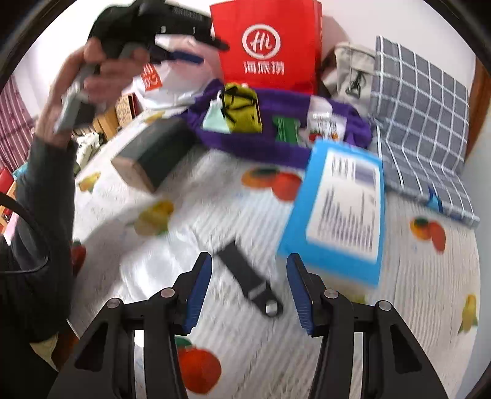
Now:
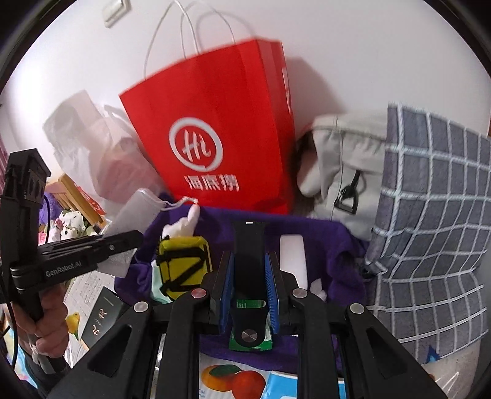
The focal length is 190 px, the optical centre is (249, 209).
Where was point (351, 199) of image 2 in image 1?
[356, 89]
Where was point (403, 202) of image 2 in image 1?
[385, 79]
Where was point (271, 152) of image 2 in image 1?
[310, 51]
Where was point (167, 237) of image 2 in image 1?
[231, 85]
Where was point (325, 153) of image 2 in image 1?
[341, 61]
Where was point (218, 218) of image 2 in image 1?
[261, 94]
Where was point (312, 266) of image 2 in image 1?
hidden
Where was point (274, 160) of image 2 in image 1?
[310, 57]
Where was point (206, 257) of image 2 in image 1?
[256, 104]
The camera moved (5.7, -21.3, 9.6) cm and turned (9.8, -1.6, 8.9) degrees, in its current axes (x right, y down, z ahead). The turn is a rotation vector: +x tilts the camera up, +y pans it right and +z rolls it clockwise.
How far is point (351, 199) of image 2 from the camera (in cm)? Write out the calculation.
In image 1: (356, 89)
Lens distortion: too large to triangulate
Estimated depth: about 22.5 cm
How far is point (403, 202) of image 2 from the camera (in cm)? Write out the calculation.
In image 1: (385, 79)
Lens distortion: too large to triangulate
Estimated depth: about 13.8 cm
